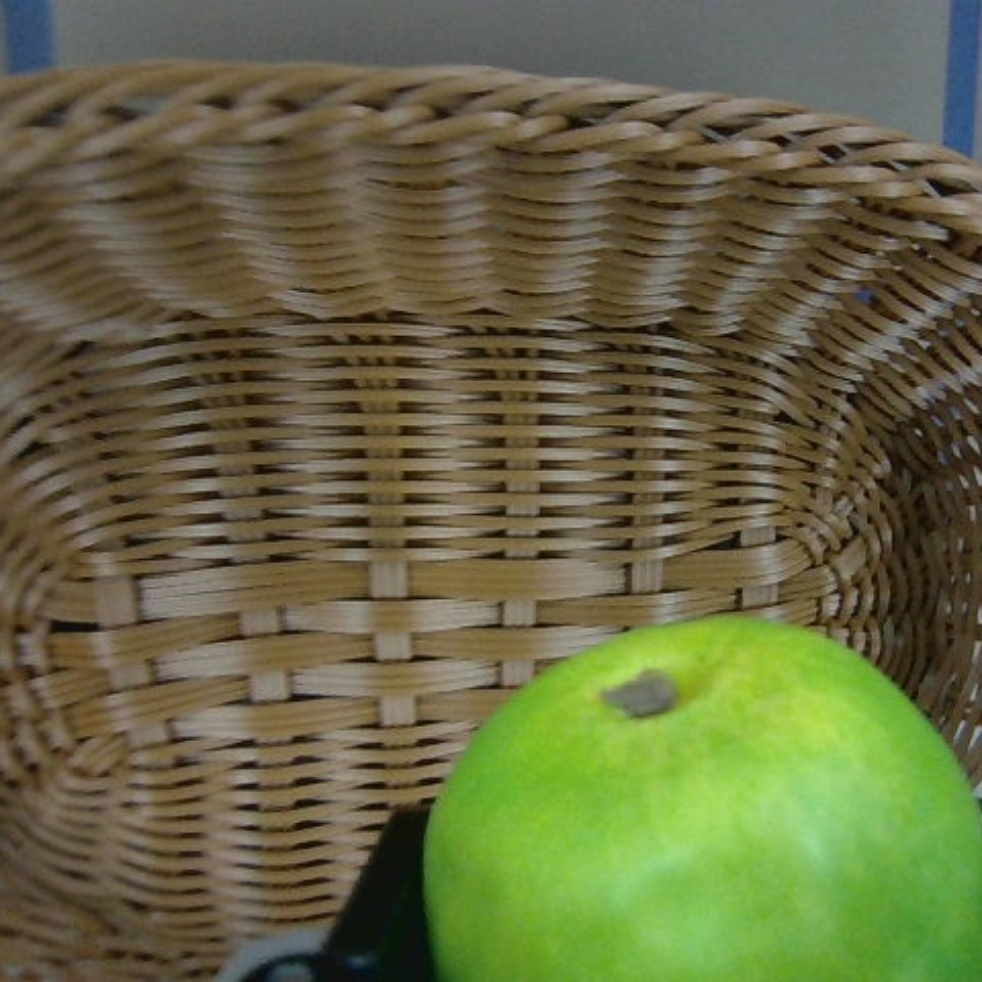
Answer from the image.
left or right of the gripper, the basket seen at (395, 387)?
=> left
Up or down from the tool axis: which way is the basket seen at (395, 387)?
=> up
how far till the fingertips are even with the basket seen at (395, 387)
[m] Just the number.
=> 0.086
